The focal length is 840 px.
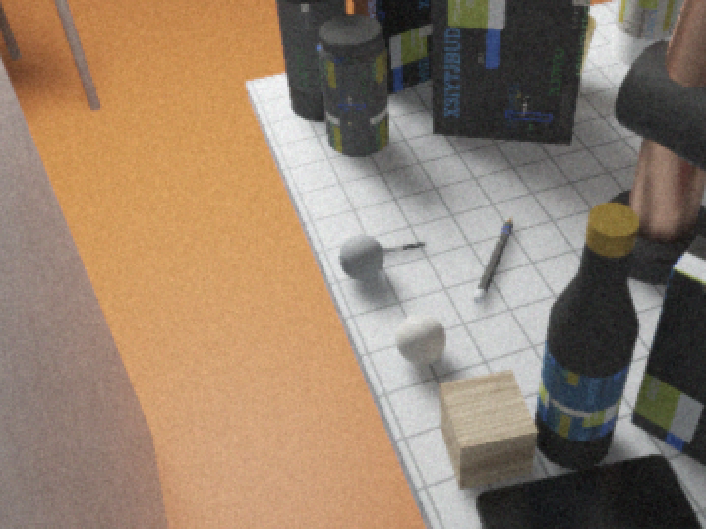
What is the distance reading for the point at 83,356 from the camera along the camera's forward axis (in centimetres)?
96.8

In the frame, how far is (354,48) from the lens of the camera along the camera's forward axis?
0.817 meters

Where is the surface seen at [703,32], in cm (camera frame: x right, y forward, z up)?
(26.4, 61.4, 17.5)

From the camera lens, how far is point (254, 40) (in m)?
2.340

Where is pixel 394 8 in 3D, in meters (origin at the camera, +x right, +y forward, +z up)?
(0.046, 0.921, 0.285)

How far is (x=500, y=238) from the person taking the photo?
804 mm

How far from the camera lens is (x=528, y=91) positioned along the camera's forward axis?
34.31 inches

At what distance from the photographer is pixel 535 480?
0.628 metres

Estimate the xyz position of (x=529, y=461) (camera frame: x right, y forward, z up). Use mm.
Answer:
(132, 628, -144)

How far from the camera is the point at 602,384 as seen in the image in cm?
56.3

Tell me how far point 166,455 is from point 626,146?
91.8 cm

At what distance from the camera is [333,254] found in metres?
0.818

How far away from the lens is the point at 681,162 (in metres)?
0.681
